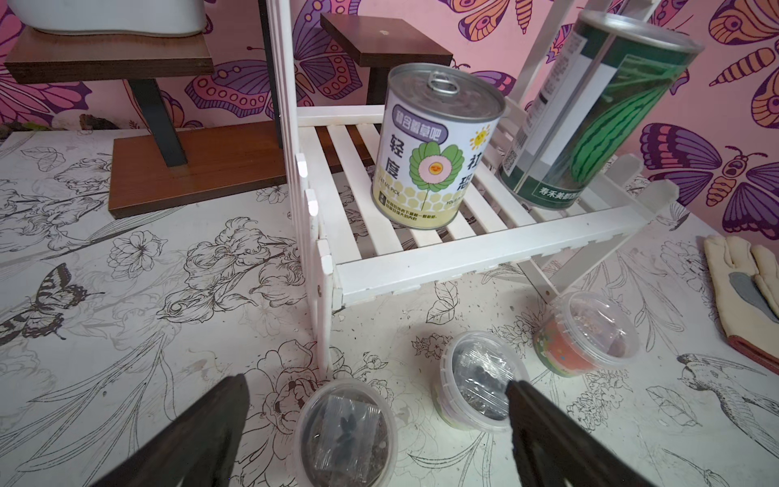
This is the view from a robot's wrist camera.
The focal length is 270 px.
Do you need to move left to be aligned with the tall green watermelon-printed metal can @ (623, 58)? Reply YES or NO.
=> NO.
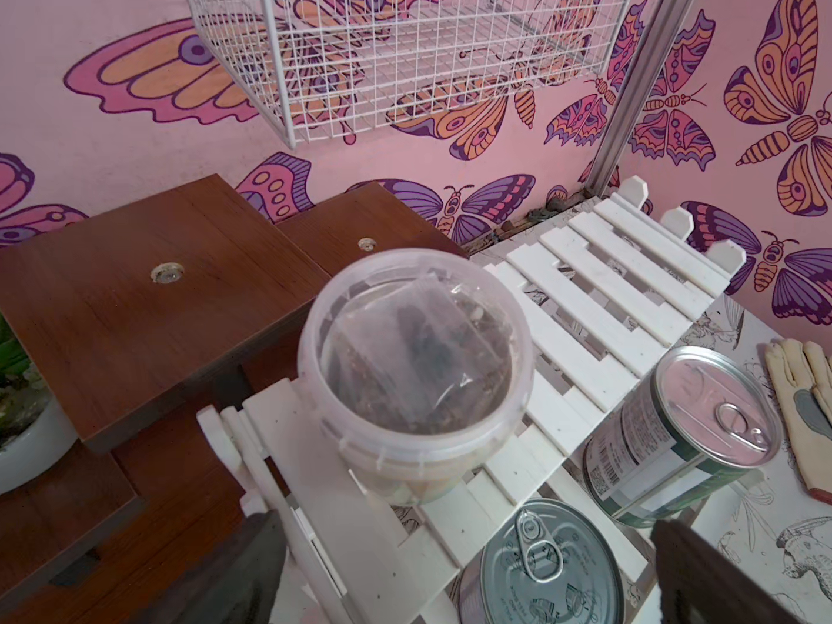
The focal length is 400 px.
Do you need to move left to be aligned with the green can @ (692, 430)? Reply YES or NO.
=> NO.
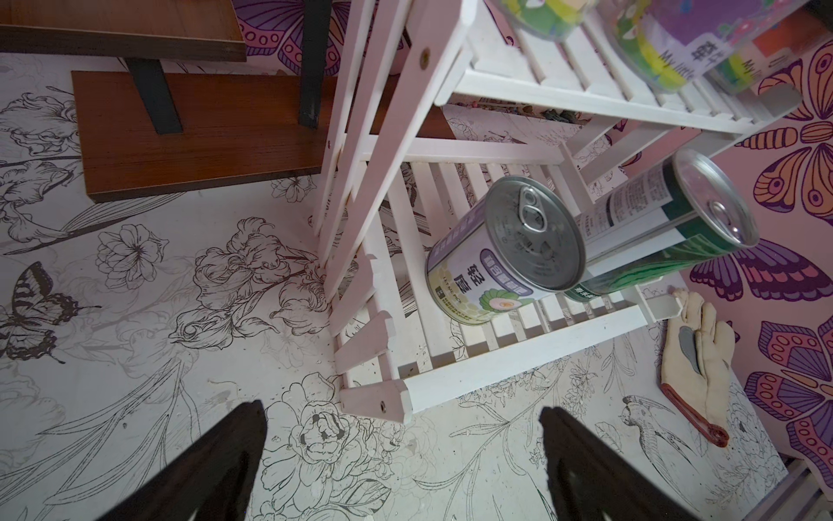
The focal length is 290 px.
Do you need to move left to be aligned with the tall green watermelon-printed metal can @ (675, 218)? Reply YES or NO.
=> NO.
